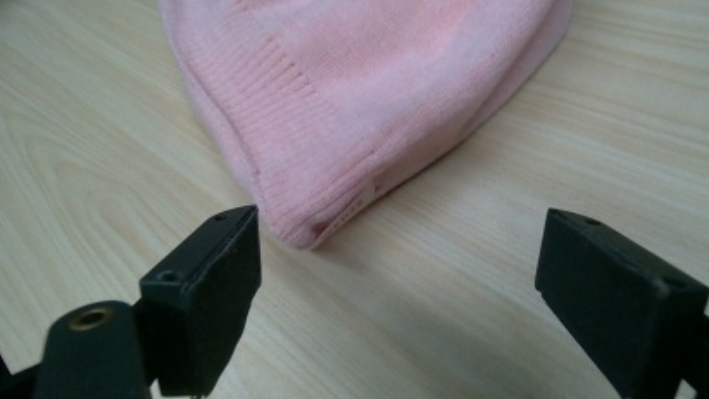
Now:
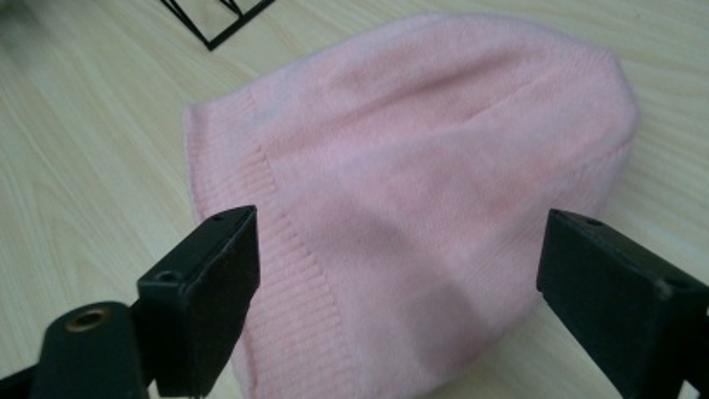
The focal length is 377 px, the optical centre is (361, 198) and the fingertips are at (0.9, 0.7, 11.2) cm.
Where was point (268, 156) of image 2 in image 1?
[249, 6]
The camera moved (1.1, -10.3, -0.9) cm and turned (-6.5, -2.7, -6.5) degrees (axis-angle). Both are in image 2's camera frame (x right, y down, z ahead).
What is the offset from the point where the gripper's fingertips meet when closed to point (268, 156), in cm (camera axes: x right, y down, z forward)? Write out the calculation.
Same point in image 1: (249, 6)
Lens distortion: small
Without the rotation = (249, 6) rotated by (6.5, 2.7, 6.5) degrees = (287, -60)
Shift in y = -60 - 156 = -216 px
Pixels from centre = -60 - 198 = -258 px
Depth = (focal length * move down - pixels from centre * move ahead) / shift = (377 * (-10.3) - (-258) * (-0.9)) / (-216) = (-3883.1 - 232.2) / (-216) = -4115.3 / (-216) = 19.1 cm
Right of the camera = (x - centre x) * depth / focal length = (268 - 361) * 19.1 / 377 = -4.7 cm
Down from the camera = (y - centre y) * depth / focal length = (156 - 198) * 19.1 / 377 = -2.1 cm
Offset = (right, down, depth) - fingertips = (-4.7, -2.1, 19.1) - (0.9, 0.7, 11.2) = (-5.6, -2.8, 7.9) cm
Between the fingers? no
